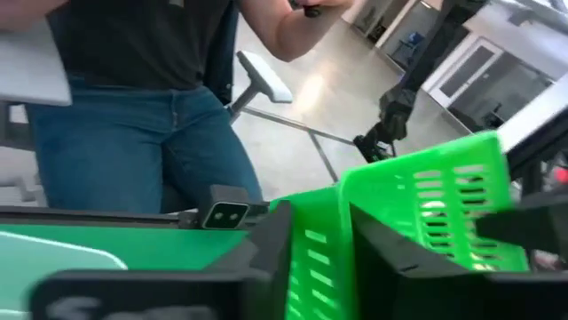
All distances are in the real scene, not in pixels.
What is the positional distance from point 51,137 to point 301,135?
1.619 meters

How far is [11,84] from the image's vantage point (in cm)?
35.7

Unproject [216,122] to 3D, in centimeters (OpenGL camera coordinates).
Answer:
(-17.4, 10.5, -72.9)

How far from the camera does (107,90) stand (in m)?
0.561

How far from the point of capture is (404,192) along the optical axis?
0.183 metres

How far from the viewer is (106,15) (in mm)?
487

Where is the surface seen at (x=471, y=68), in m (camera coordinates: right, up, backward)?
(2.762, 1.418, -4.216)

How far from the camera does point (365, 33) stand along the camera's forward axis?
4818 mm

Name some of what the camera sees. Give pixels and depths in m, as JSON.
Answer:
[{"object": "green basket", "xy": [317, 253], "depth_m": 0.093}]

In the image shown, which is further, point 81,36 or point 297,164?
point 297,164

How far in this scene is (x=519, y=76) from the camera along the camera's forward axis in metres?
3.900

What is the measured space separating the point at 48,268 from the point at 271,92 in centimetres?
66.2

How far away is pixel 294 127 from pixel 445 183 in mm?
1920

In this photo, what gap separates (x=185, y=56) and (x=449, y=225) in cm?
60.8

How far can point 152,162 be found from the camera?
605mm

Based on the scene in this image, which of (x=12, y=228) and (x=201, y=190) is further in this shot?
(x=201, y=190)

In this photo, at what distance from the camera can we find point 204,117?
0.709 m

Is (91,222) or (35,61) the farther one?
(35,61)
